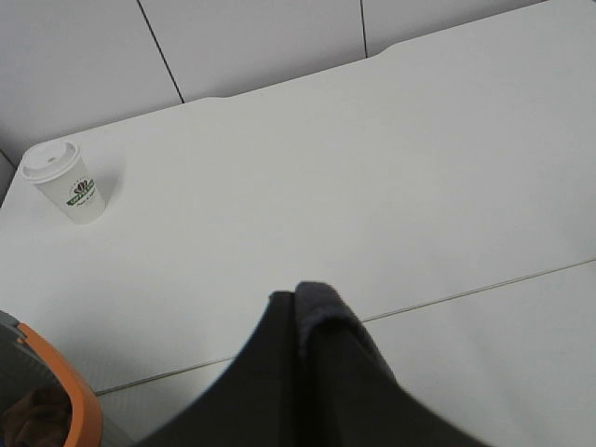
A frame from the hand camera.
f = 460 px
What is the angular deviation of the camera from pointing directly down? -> about 44 degrees
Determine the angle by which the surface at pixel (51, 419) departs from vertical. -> about 44 degrees
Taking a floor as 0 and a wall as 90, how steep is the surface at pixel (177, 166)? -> about 0 degrees
